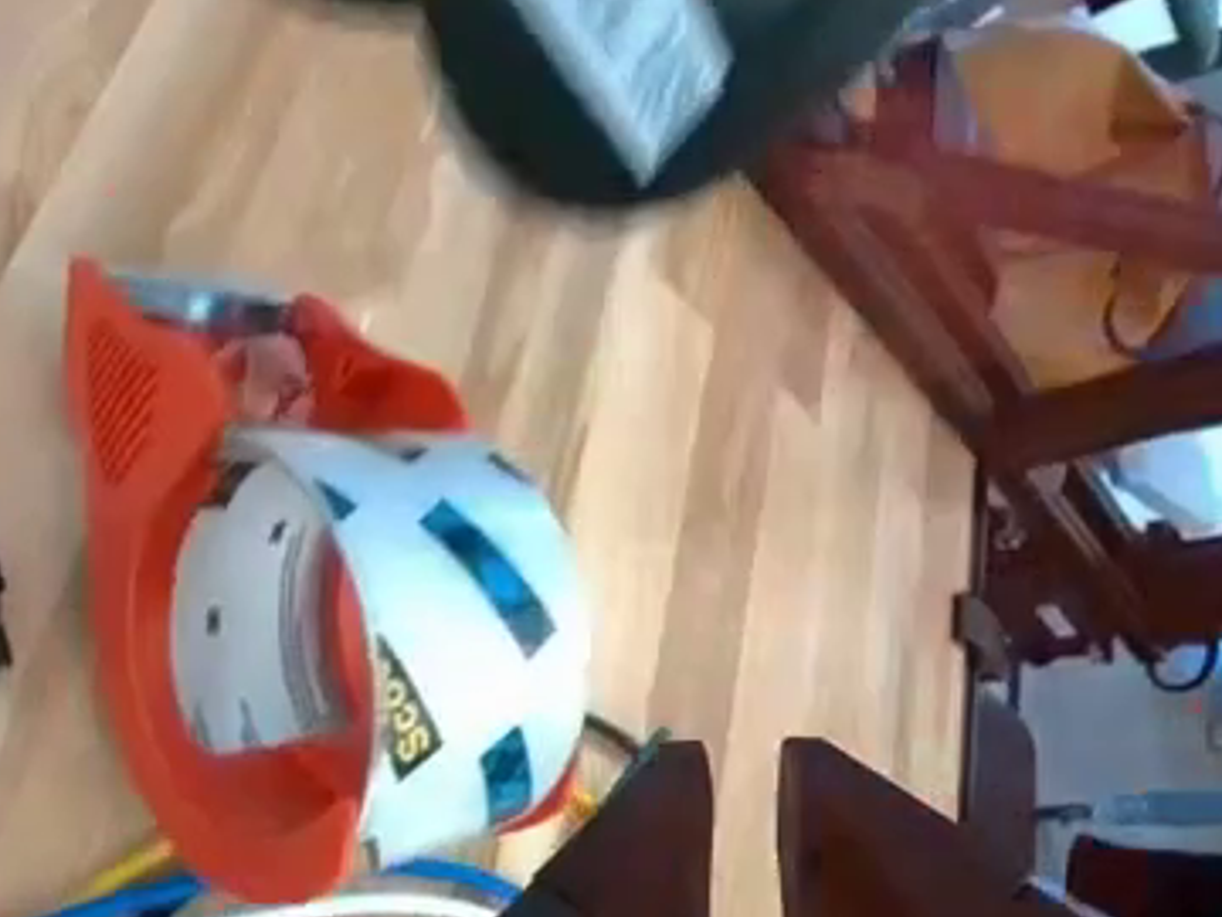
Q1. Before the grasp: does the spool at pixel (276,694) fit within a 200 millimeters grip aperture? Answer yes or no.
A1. Yes.

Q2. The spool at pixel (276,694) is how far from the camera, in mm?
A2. 225 millimeters.

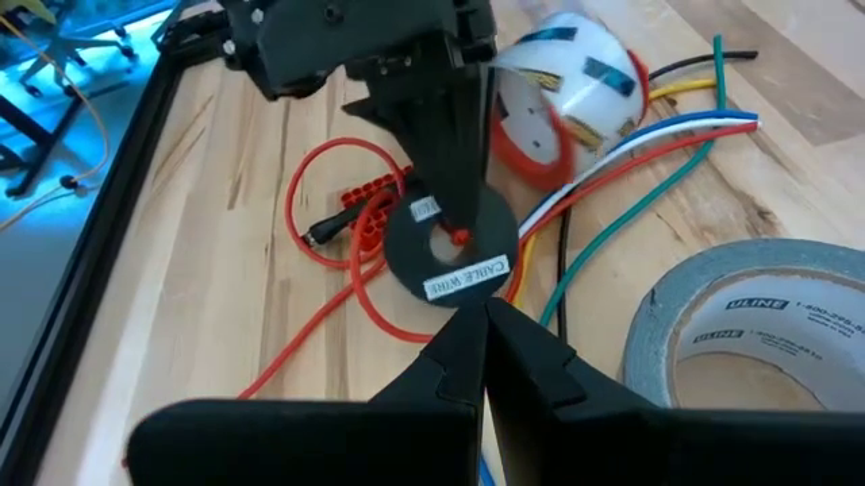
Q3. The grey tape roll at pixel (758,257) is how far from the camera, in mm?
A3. 151 millimeters.

